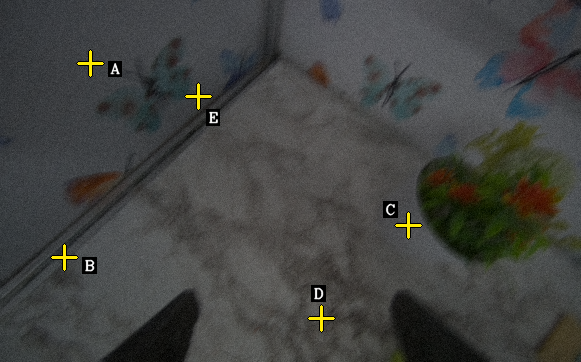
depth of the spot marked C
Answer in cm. 25.3 cm
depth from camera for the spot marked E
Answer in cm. 39.4 cm
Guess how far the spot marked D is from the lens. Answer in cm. 27.8 cm
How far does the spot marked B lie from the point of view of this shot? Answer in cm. 24.7 cm
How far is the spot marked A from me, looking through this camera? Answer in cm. 22.7 cm
